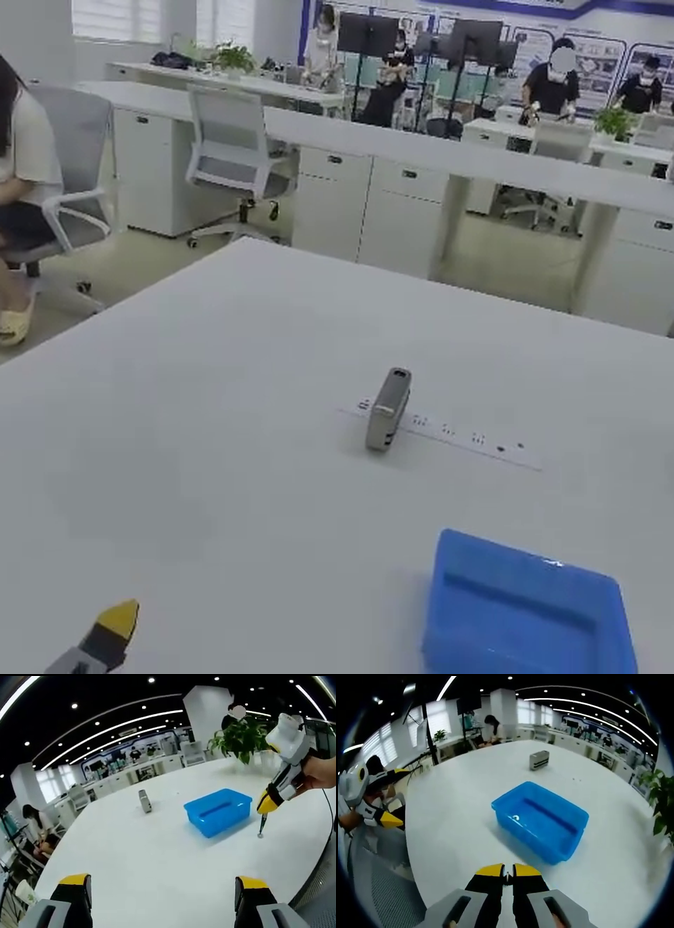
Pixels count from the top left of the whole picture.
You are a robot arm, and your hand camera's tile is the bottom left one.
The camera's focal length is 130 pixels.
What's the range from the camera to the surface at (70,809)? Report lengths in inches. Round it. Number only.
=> 95
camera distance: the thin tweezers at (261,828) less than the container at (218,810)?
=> yes
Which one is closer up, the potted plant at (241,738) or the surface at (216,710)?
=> potted plant at (241,738)
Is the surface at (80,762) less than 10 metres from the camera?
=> yes
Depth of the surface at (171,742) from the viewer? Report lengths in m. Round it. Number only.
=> 3.31
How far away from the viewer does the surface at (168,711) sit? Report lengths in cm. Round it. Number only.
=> 411
